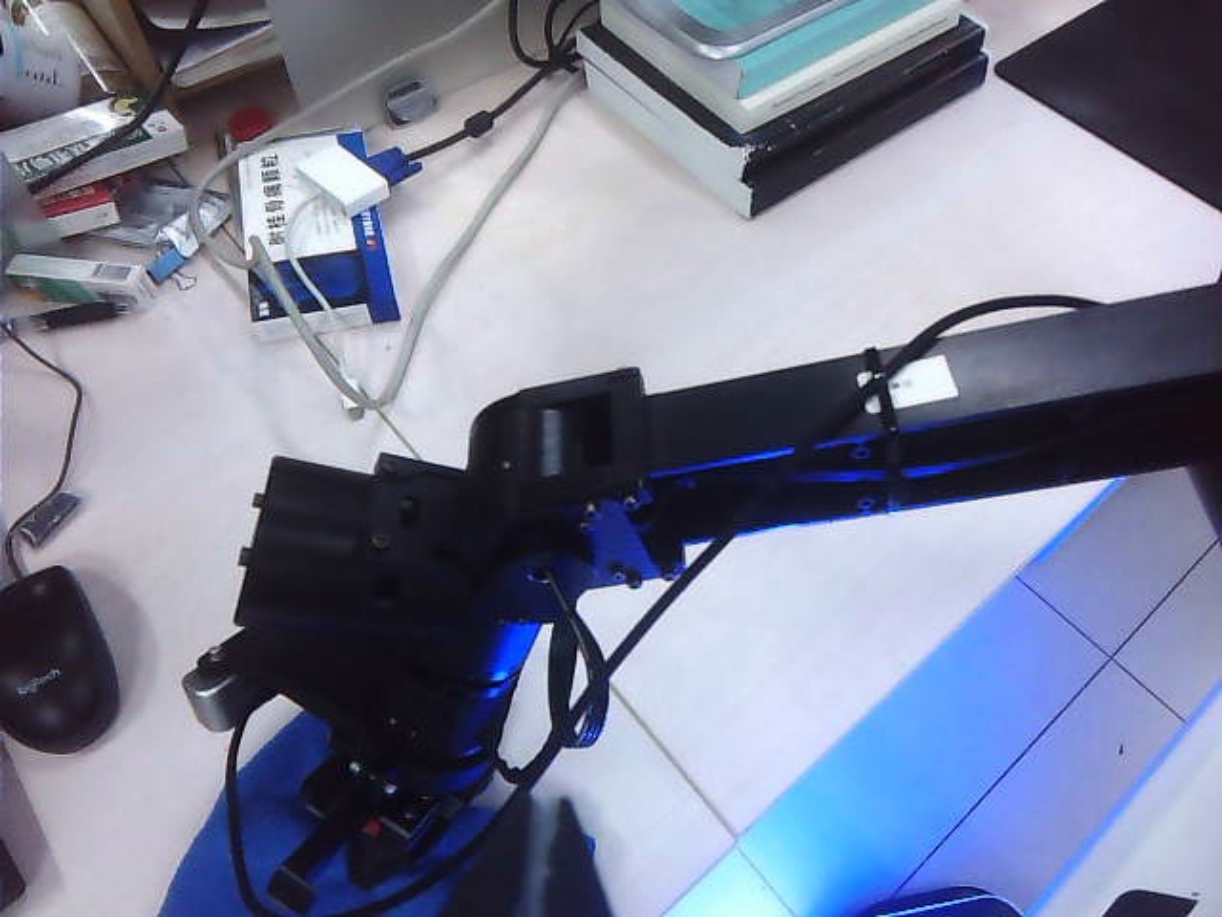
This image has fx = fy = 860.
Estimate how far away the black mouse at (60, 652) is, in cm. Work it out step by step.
Real span: about 10.5 cm
Edge pixels: (60, 566), (60, 753)
Span in the image = 753 - 566 = 187 px
Depth = focal length * real span / span in the image = 860 * 10.5 / 187 = 48.3 cm
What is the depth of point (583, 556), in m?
0.275
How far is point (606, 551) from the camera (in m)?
0.273
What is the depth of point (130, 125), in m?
0.642
